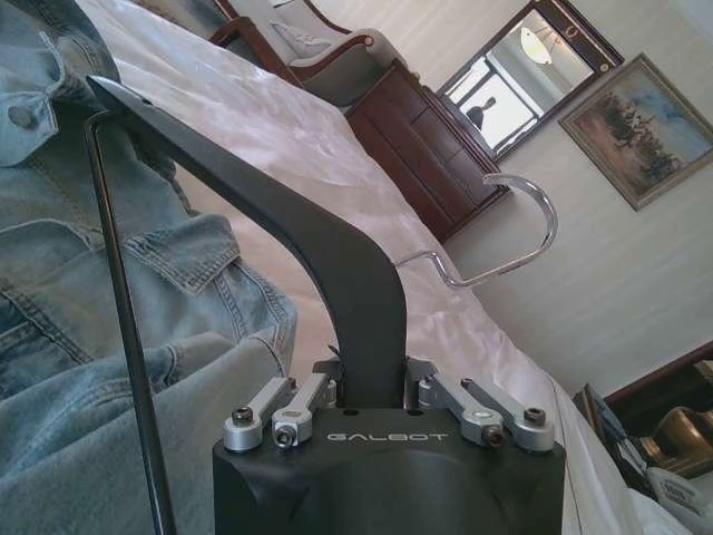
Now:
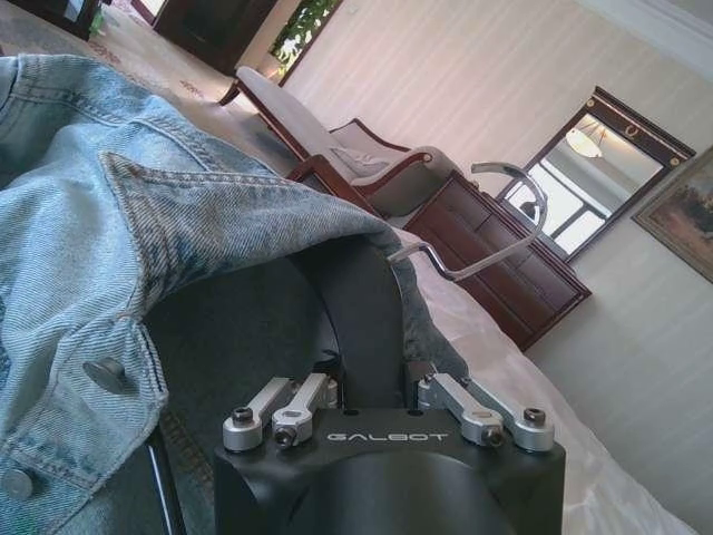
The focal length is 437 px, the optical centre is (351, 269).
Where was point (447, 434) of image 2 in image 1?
on the gripper
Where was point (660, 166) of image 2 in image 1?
[590, 71]
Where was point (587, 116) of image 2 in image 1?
[534, 12]
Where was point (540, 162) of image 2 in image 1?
[485, 55]
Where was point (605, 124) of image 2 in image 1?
[548, 22]
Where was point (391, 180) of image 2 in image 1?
[331, 63]
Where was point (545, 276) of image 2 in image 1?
[471, 172]
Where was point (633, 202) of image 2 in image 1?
[562, 106]
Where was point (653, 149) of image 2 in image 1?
[587, 53]
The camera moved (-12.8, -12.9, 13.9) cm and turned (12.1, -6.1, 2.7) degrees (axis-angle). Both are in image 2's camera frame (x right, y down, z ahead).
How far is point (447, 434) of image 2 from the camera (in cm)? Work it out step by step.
In image 1: it moves with the camera, so can't triangulate
Depth ≈ 11.9 cm
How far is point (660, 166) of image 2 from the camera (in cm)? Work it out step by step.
In image 1: (590, 71)
Lens distortion: small
Corrected for the turn = (590, 71) rotated by (-12.1, 6.1, -2.7) degrees = (626, 154)
Disparity in x = 626 - 660 = -34 px
Pixels from centre = 626 - 351 = 275 px
Depth = (focal length · move right - pixels from centre · move ahead) / disparity = (437 · (-12.8) - 275 · 13.9) / (-34) = (-5593.6 - 3822.5) / (-34) = -9416.1 / (-34) = 276.9 cm
